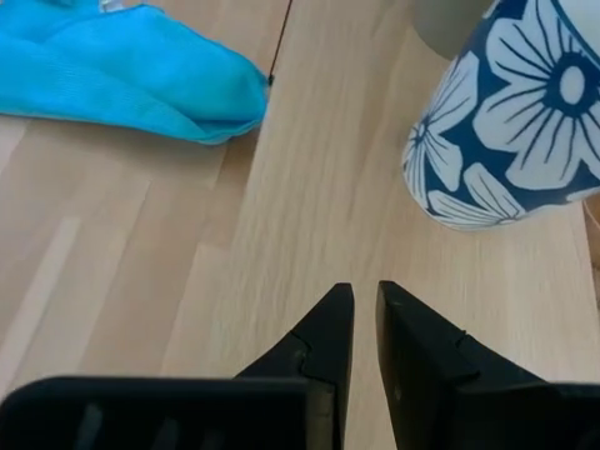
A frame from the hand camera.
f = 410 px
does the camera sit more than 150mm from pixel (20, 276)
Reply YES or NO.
YES
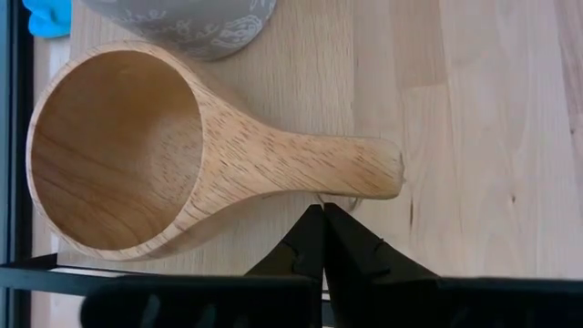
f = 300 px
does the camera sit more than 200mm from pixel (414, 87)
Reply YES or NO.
YES
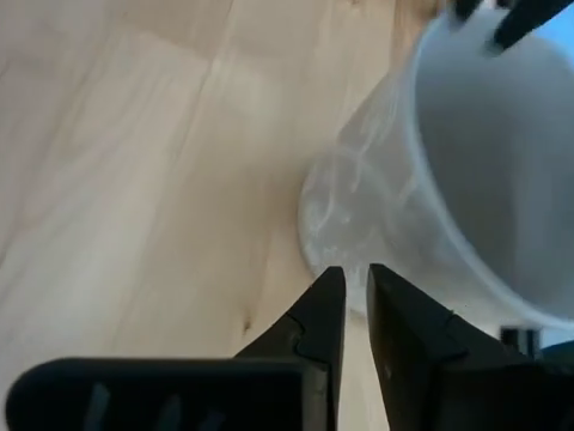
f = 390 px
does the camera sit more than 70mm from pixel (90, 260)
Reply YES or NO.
YES
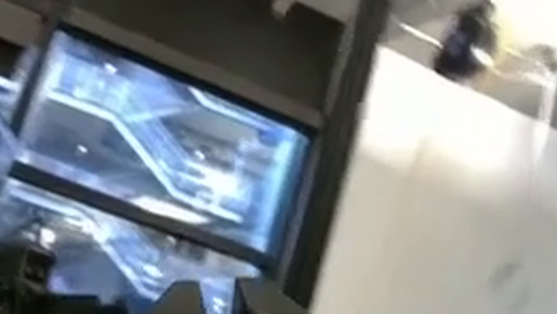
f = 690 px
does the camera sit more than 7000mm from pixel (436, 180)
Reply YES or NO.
NO
